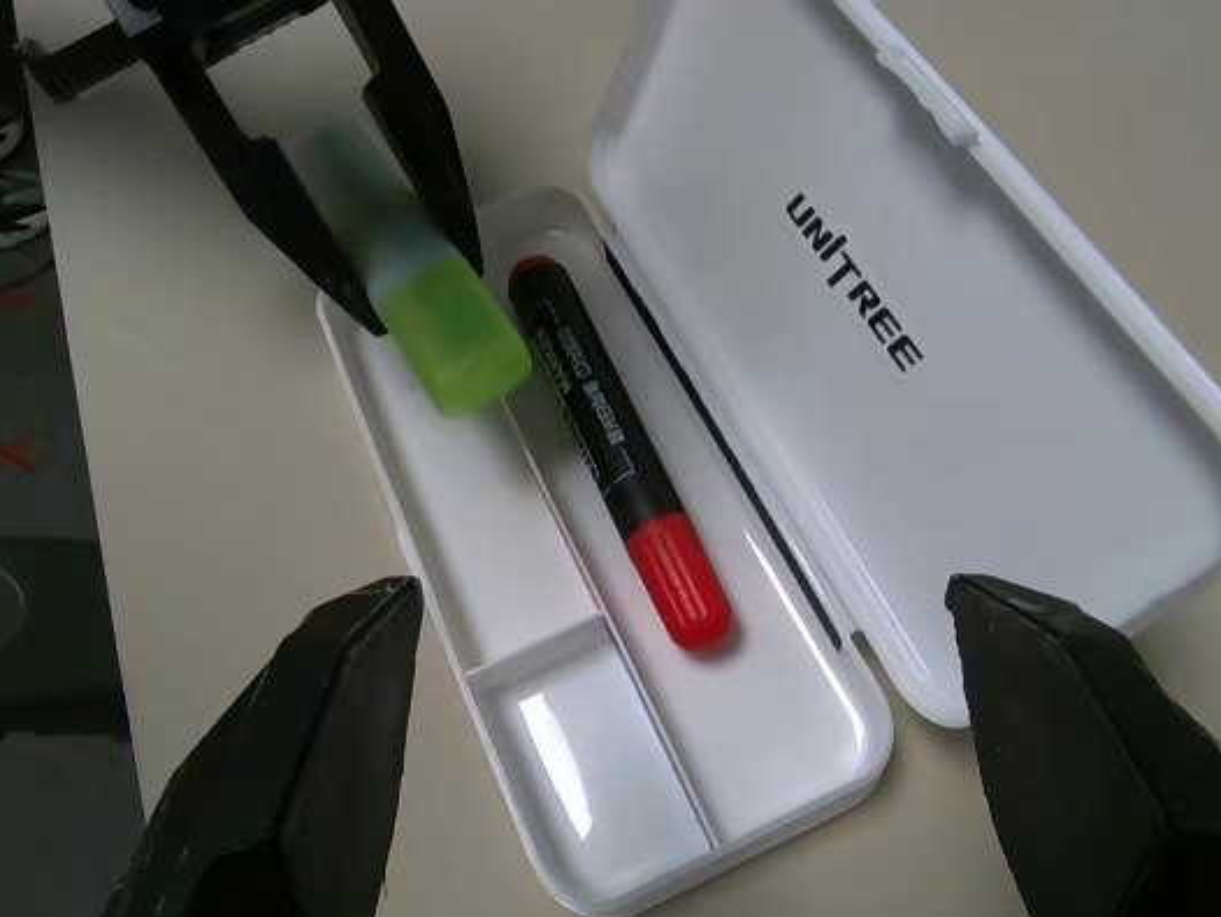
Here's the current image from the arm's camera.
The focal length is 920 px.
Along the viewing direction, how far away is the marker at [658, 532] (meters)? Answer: 0.223
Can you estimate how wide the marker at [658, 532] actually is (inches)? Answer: 0.6
